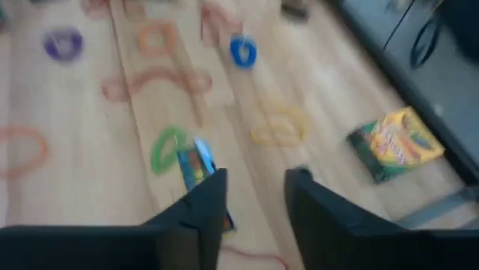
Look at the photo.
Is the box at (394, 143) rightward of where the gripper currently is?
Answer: Yes
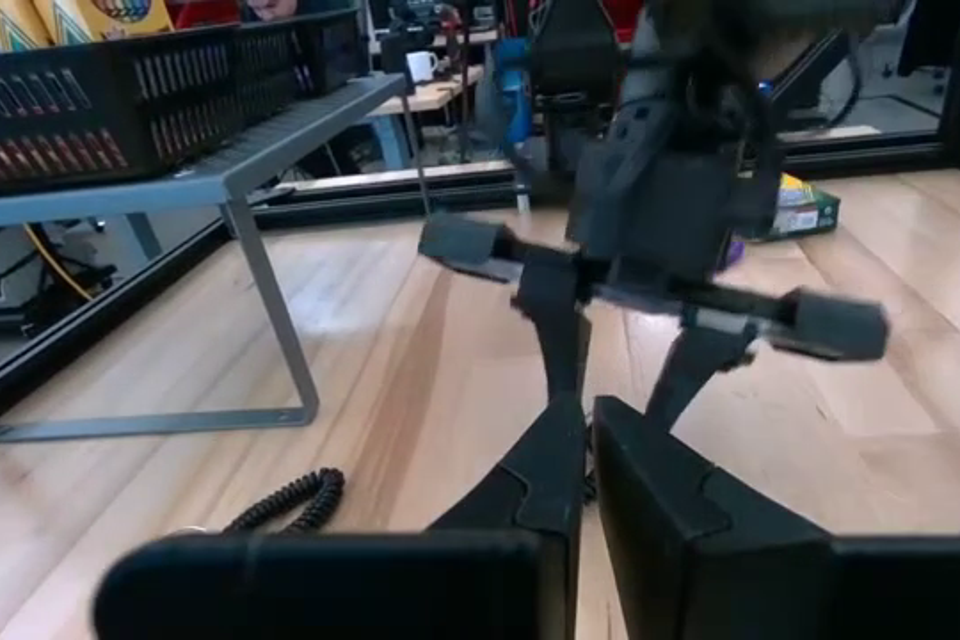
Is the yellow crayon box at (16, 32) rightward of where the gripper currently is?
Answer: No
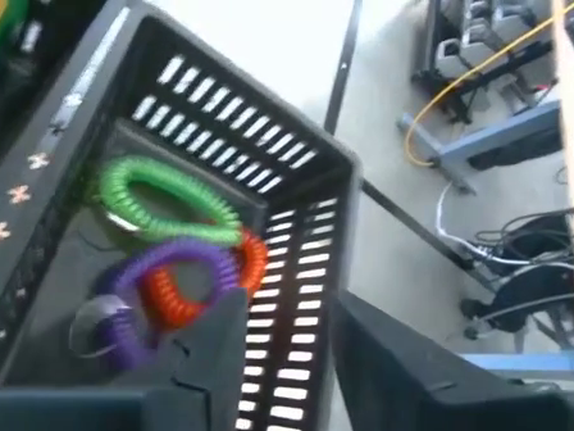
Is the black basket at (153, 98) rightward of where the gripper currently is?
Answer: No
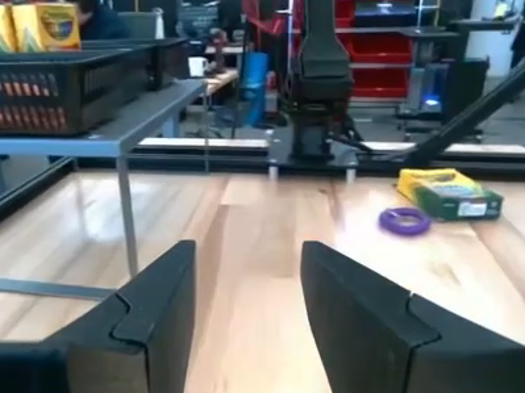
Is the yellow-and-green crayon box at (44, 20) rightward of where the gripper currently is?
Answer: No
